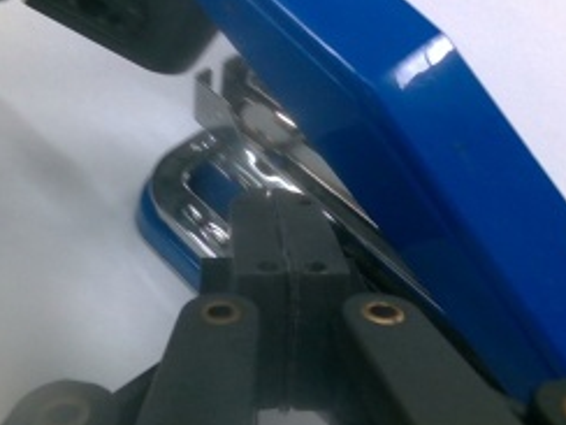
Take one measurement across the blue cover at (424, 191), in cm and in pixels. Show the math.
True size: about 2.7 cm
Opposite edges: (379, 227), (507, 126)
Size in pixels = sqrt((507 - 379)^2 + (227 - 126)^2) = 163 px
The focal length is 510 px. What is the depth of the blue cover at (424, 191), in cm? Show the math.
Distance = focal length * true size / size in pixels = 510 * 2.7 / 163 = 8.4 cm
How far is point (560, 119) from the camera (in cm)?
17.2
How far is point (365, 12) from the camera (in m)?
0.084
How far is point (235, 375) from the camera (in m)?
0.055
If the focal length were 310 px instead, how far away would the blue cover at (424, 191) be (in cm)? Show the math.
Distance = focal length * true size / size in pixels = 310 * 2.7 / 163 = 5.1 cm
